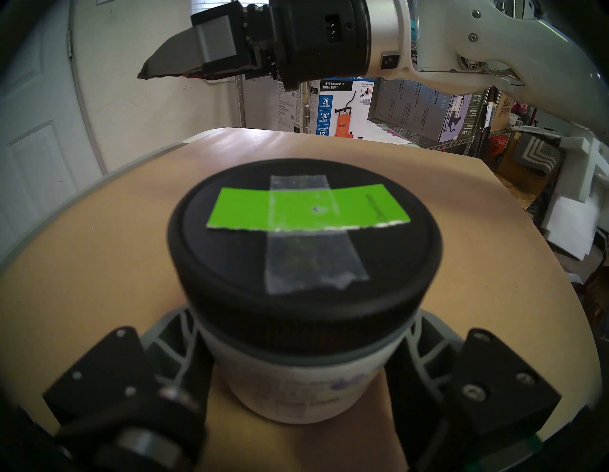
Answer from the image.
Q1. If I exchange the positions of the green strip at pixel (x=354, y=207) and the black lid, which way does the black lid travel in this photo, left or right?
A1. right

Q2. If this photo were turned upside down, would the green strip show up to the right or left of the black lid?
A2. left

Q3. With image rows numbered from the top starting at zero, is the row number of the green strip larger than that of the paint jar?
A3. no

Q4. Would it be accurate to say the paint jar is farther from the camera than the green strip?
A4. no

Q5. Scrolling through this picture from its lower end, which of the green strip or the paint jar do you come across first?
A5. the paint jar

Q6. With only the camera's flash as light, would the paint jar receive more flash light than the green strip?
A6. yes

